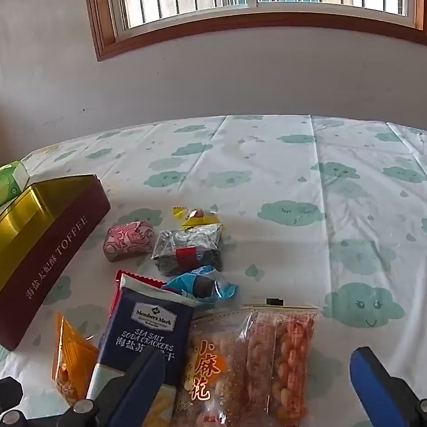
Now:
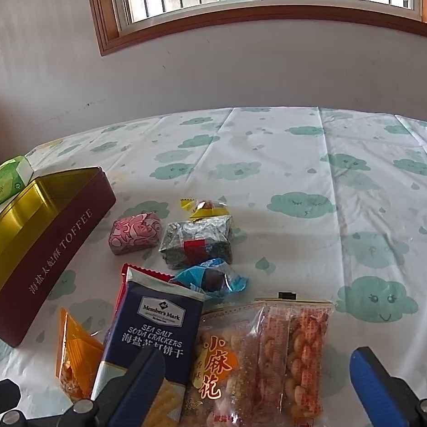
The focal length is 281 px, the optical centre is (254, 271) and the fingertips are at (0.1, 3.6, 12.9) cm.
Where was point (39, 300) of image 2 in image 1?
[36, 305]
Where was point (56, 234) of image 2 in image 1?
[52, 240]
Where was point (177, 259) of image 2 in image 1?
[169, 266]
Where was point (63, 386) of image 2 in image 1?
[59, 388]
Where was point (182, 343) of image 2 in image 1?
[173, 347]
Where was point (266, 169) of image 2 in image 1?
[257, 177]
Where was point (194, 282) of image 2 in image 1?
[185, 289]
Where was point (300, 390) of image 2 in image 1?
[287, 393]
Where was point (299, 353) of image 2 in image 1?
[286, 357]
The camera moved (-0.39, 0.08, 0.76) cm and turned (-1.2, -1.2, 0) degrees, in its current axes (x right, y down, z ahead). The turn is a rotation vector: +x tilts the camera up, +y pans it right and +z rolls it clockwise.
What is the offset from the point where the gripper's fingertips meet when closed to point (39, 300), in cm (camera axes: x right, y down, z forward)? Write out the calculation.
Match in image 1: (36, 305)
Lens distortion: too large to triangulate
Estimated depth: about 22.4 cm
Right of the camera: about -22.0 cm
Down from the camera: about 3.0 cm
Offset = (right, down, depth) - fingertips = (-22.0, 3.0, 22.4) - (0.1, 3.6, 12.9) = (-22.1, -0.6, 9.5) cm
Between the fingers? no
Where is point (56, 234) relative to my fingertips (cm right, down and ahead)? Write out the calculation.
Match in image 1: (52, 240)
Lens distortion: too large to triangulate
Estimated depth: about 24.0 cm
Right of the camera: about -20.8 cm
Down from the camera: about -3.9 cm
Offset = (right, down, depth) - fingertips = (-20.8, -3.9, 24.0) - (0.1, 3.6, 12.9) = (-20.9, -7.5, 11.1) cm
Between the fingers? no
